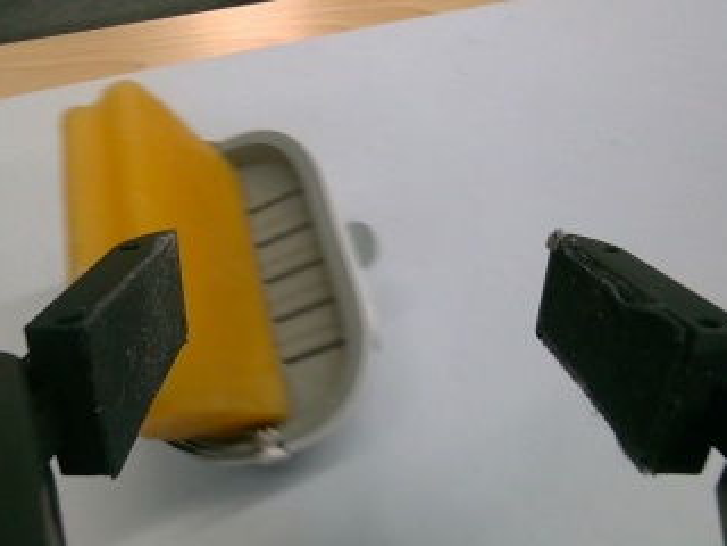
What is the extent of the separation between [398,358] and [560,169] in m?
0.155

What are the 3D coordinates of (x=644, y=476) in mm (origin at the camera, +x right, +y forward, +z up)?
(124, 225, -90)

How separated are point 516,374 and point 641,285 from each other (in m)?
0.161

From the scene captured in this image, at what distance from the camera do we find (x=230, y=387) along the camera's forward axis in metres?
0.148

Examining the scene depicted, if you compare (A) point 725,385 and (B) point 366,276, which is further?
(B) point 366,276

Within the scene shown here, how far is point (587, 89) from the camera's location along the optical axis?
12.98 inches

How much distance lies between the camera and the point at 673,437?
7.6 centimetres

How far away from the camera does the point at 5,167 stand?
232 mm

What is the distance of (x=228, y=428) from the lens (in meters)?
0.153

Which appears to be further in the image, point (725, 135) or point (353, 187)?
point (725, 135)

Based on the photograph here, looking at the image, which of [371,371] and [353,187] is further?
[353,187]

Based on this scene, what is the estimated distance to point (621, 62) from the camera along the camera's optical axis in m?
0.348

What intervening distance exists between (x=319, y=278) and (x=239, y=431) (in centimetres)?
6.6

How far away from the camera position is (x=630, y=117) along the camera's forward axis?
32.6cm

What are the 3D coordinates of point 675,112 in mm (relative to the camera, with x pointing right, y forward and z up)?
(204, 334, 105)

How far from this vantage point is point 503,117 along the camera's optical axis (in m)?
0.305

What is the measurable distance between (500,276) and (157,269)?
0.197 m

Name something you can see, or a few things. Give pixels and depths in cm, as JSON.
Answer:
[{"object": "sponge", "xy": [212, 301], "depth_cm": 15.8}]
